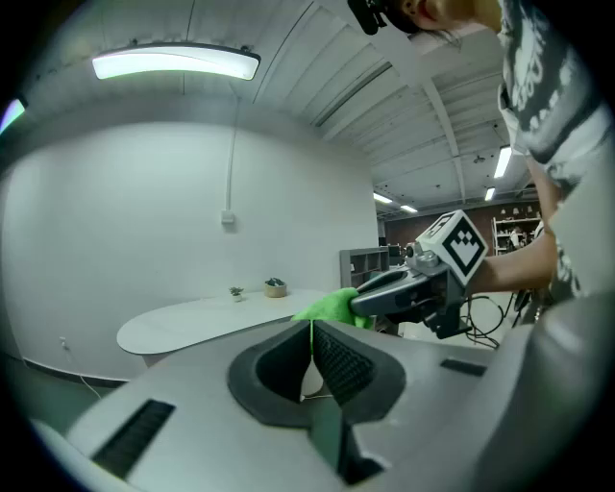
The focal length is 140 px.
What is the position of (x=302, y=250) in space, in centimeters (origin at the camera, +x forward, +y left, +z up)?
(134.2, 6.1, -3.0)

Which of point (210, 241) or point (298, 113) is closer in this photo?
point (210, 241)

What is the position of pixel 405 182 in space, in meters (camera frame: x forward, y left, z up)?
(2.913, -2.291, 1.552)

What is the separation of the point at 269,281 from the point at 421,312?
101.5 cm

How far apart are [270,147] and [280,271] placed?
1160 mm

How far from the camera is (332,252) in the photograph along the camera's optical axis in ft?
5.060

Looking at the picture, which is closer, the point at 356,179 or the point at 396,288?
the point at 396,288

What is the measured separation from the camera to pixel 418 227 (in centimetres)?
438.0

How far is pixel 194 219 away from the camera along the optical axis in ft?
2.853

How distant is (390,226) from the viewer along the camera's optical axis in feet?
16.975

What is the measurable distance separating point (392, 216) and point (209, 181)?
223.05 inches

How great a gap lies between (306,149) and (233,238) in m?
1.211

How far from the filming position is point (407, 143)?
1.695 meters

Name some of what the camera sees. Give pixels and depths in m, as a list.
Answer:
- tabletop (202,319): 0.585 m
- cloth (330,307): 0.179 m

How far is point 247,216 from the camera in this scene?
1081 millimetres

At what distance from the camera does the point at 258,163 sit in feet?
3.722

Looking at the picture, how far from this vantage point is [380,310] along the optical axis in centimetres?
16.9

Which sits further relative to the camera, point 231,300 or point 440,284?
point 231,300
